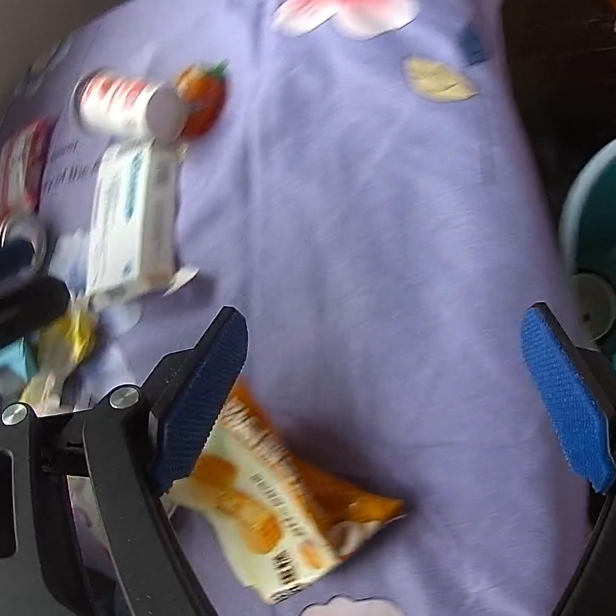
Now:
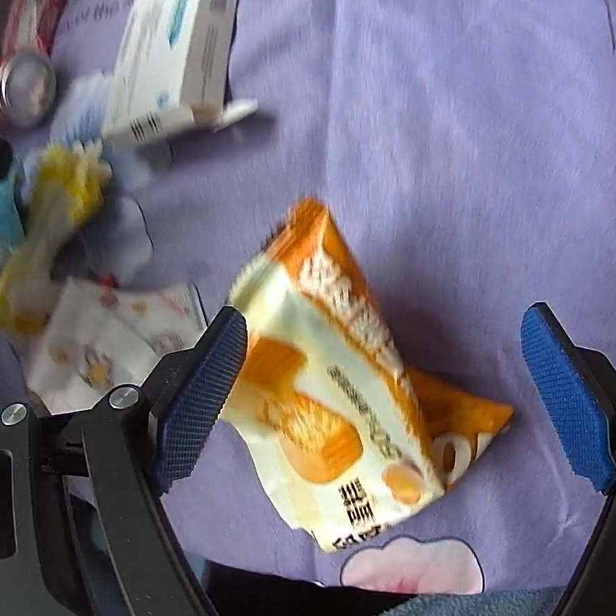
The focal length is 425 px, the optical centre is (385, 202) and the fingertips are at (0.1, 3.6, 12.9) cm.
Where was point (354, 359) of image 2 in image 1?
[263, 470]
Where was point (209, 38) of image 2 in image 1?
[157, 212]
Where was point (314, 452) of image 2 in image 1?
[257, 531]
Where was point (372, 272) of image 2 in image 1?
[281, 406]
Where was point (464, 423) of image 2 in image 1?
[359, 513]
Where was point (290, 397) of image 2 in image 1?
[234, 494]
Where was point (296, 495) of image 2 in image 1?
[247, 562]
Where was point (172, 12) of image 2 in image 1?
[127, 187]
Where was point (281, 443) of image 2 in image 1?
[235, 525]
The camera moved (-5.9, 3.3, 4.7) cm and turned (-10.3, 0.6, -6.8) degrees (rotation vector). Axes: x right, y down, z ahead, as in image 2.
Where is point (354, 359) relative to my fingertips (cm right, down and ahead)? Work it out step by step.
Same point in image 1: (263, 470)
Lens distortion: too large to triangulate
Estimated depth ≈ 12.9 cm
Right of the camera ≈ -1.0 cm
Down from the camera ≈ 5.0 cm
Offset = (right, down, depth) - fingertips = (-1.0, 5.0, 12.9) - (0.1, 3.6, 12.9) = (-1.1, 1.4, 0.0) cm
Would closing now pinch that exact spot? maybe
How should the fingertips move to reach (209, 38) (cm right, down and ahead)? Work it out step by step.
Same point in image 1: (157, 212)
Lens distortion: too large to triangulate
Estimated depth ≈ 21.1 cm
Right of the camera ≈ -9.9 cm
Down from the camera ≈ -9.2 cm
Offset = (right, down, depth) - fingertips = (-9.9, -9.2, 21.1) - (0.1, 3.6, 12.9) = (-10.0, -12.8, 8.2) cm
Would closing now pinch that exact spot? no
